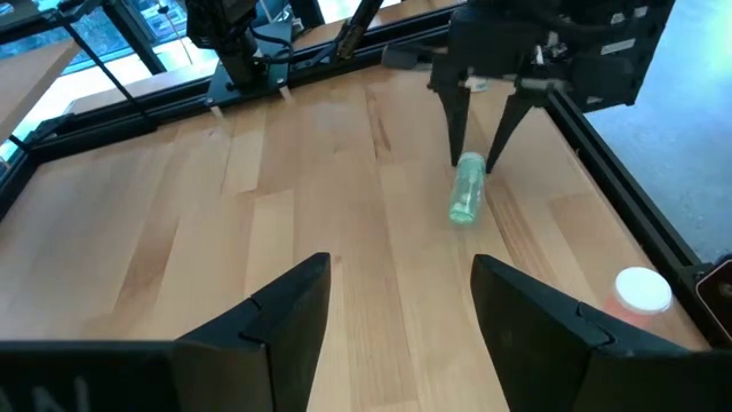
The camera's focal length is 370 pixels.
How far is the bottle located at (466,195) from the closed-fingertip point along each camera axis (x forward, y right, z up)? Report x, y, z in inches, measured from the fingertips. 8.5, 2.9, 1.2
